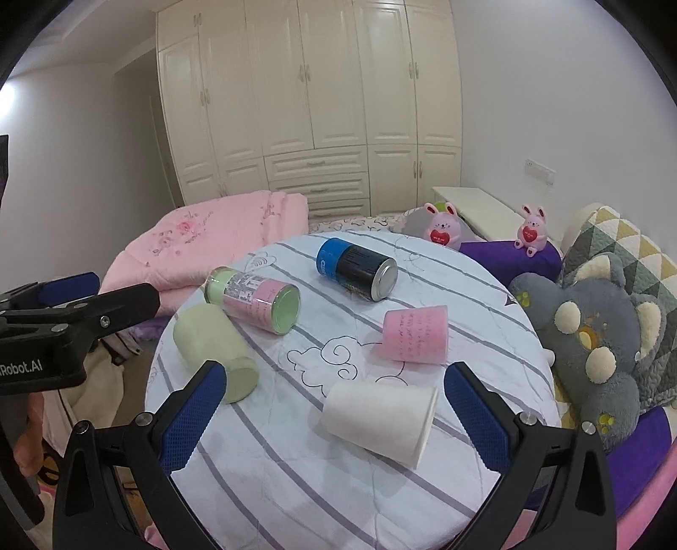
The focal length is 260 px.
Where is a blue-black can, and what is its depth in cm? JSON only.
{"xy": [365, 272], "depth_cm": 34.4}
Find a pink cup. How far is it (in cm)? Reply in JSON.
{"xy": [414, 335], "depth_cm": 24.9}
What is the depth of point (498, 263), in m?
0.681
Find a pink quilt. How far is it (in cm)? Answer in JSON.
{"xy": [201, 237], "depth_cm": 102.7}
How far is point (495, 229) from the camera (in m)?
1.055
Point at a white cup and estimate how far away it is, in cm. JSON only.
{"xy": [386, 419], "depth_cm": 17.2}
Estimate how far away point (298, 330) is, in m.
0.339
